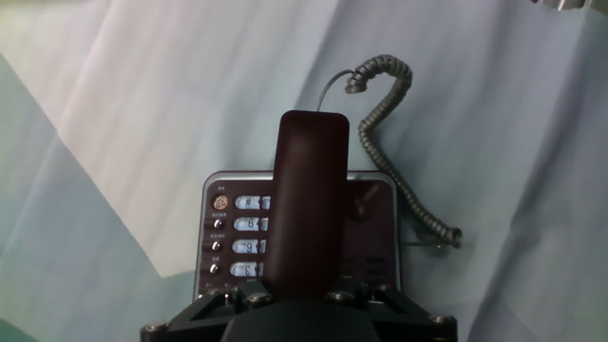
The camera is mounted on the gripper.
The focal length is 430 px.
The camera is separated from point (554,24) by 38.6 cm.
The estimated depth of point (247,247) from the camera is 35.0 cm.
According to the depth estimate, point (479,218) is 37.5 cm from the camera.
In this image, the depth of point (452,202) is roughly 37.8 cm.
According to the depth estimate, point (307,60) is 39.9 cm from the camera.
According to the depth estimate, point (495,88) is 38.5 cm from the camera.
